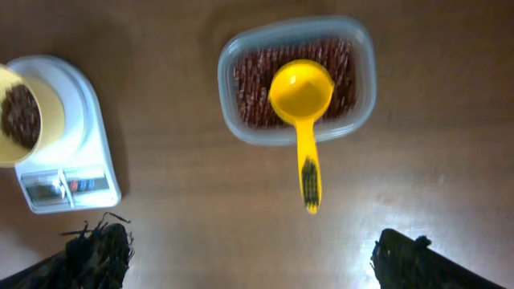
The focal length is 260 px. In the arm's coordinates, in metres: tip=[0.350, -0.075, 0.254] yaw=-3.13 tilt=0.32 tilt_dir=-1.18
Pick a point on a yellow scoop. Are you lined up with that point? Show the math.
Yellow scoop: pixel (301, 95)
Going straight down, the gripper lands at: (279, 145)
Error right in the image ≈ 0.025 m
Error up in the image ≈ 0.063 m
Image right, in the arm's axes = (cos(yaw), sin(yaw)) = (cos(-3.13), sin(-3.13)) = (-1.000, -0.012)
Image up, in the arm's axes = (-sin(yaw), cos(yaw)) = (0.012, -1.000)
Move = error right · image right + error up · image up = 0.025 · (-1.000, -0.012) + 0.063 · (0.012, -1.000) = (-0.024, -0.063) m
Target = tip + move = (0.350, -0.075) + (-0.024, -0.063) = (0.326, -0.138) m
Length of the move = √((-0.024)² + (-0.063)²) = 0.067 m
Lined up (within 0.02 m)? 0.067 ≥ 0.02, so no
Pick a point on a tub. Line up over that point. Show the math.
Tub: pixel (365, 88)
Going straight down, the gripper lands at: (279, 145)
Error right in the image ≈ 0.090 m
Error up in the image ≈ 0.070 m
Image right, in the arm's axes = (cos(yaw), sin(yaw)) = (cos(-3.13), sin(-3.13)) = (-1.000, -0.012)
Image up, in the arm's axes = (-sin(yaw), cos(yaw)) = (0.012, -1.000)
Move = error right · image right + error up · image up = 0.090 · (-1.000, -0.012) + 0.070 · (0.012, -1.000) = (-0.089, -0.071) m
Target = tip + move = (0.350, -0.075) + (-0.089, -0.071) = (0.261, -0.146) m
Length of the move = √((-0.089)² + (-0.071)²) = 0.114 m
Lined up before moving (within 0.02 m)? 0.114 ≥ 0.02, so no
